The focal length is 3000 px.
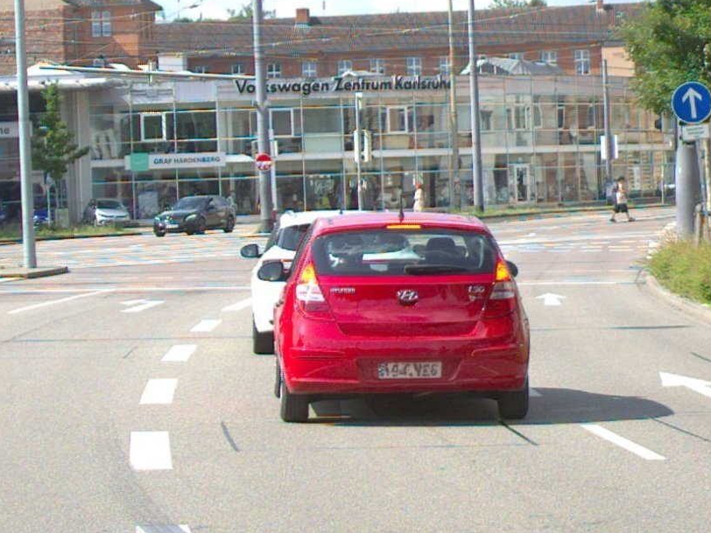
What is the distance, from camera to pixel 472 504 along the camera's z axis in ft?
49.9

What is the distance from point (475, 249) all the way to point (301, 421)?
1698mm

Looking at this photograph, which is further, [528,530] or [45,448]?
[45,448]

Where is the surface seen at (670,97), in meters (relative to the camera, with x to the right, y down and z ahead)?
(4.90, -2.61, 46.64)

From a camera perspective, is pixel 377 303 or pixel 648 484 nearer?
pixel 648 484

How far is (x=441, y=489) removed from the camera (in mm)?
16020

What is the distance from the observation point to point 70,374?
88.0ft

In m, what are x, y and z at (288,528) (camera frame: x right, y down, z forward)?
(-0.32, 1.23, 14.22)

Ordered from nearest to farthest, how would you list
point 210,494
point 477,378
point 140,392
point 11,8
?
1. point 210,494
2. point 477,378
3. point 140,392
4. point 11,8

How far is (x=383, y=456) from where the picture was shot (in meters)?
18.2

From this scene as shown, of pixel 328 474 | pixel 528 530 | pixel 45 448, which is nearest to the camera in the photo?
pixel 528 530

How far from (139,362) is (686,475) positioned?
1231 centimetres

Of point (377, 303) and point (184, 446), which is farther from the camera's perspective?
point (377, 303)

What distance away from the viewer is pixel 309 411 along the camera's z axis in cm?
2191

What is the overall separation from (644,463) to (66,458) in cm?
350

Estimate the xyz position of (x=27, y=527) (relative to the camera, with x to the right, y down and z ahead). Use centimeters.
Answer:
(-157, 124, 1440)

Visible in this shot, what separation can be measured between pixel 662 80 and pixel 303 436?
27831 millimetres

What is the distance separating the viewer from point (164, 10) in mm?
54664

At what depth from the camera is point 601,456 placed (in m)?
18.0

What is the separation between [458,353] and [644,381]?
5.09 meters

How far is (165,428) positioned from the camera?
20384 millimetres

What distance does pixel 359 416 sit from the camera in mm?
21231

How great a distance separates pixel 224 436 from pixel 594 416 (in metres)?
2.88
